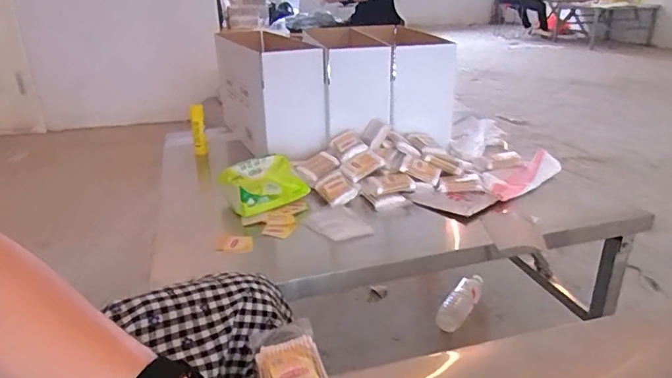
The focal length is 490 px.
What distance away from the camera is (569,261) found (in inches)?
59.11

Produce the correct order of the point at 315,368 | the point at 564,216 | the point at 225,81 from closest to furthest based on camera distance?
the point at 315,368, the point at 564,216, the point at 225,81

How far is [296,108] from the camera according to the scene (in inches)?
41.70

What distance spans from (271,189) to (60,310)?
22.00 inches

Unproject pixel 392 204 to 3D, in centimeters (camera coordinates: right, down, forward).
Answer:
(9.7, 2.7, 84.2)

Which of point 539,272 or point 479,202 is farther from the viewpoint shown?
point 539,272

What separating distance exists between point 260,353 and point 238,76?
2.477 feet

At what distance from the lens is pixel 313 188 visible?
2.941 ft

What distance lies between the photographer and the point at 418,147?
0.973 m

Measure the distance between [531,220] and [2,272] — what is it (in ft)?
2.289

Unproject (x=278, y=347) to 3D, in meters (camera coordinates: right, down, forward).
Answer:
(-0.057, 0.157, 0.487)

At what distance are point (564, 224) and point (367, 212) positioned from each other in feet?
1.083

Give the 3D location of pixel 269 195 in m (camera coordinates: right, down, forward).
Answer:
(-0.113, 0.012, 0.839)

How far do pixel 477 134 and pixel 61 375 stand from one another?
35.80 inches

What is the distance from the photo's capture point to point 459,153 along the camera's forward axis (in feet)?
3.422

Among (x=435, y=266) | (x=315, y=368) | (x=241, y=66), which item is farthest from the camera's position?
(x=241, y=66)

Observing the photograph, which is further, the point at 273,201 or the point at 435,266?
the point at 273,201

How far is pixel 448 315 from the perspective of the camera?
4.044ft

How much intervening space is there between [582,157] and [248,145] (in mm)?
1976

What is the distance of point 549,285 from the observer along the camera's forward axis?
3.372ft

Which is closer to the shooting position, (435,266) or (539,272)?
(435,266)

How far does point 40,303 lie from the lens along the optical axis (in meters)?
0.293

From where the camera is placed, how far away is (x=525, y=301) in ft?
4.672
